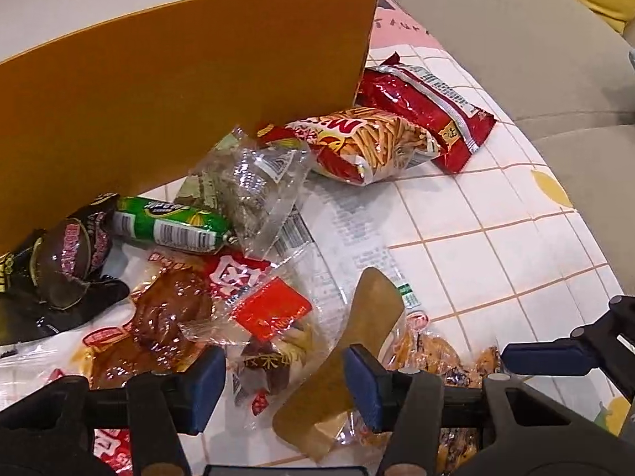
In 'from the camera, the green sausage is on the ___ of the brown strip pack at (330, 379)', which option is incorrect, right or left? Right.
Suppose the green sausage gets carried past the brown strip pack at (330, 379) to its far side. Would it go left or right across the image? Right.
